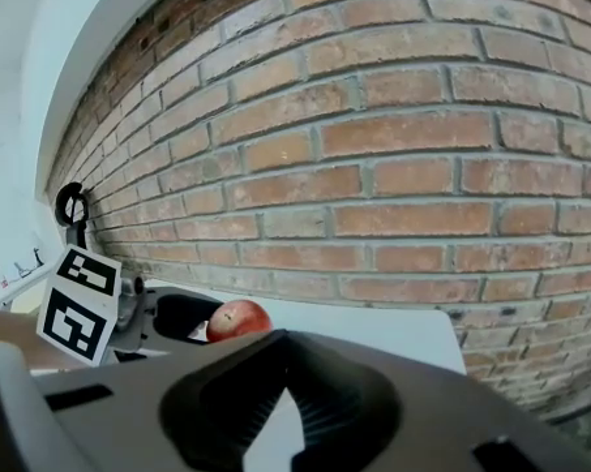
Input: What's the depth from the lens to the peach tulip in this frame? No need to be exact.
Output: not in view
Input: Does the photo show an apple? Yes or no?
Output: yes
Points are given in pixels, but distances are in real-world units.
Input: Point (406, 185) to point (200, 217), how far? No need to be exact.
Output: approximately 370 millimeters
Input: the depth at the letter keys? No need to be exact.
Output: not visible
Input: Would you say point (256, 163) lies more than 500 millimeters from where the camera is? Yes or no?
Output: no
